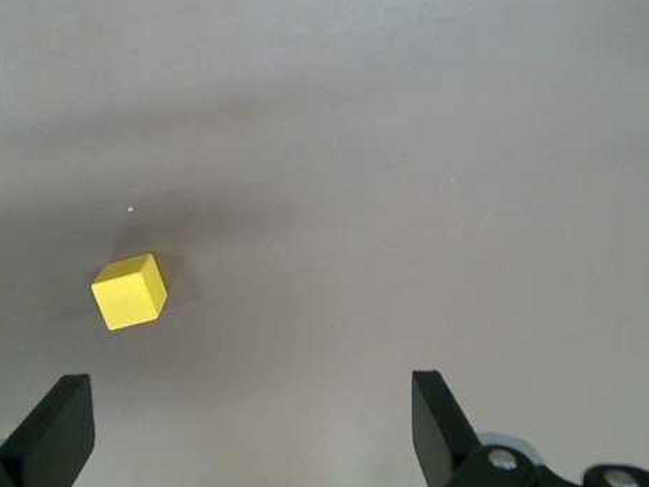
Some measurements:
[request] To get my fingers lined up with the cube, which way and how far do I move sideways?
A. 13.1 cm left
B. 13.1 cm right
[reply] A
[request] Give the along-axis distance from the fingertip plane to the cube.
A. 8.2 cm
B. 16.2 cm
C. 32.1 cm
[reply] C
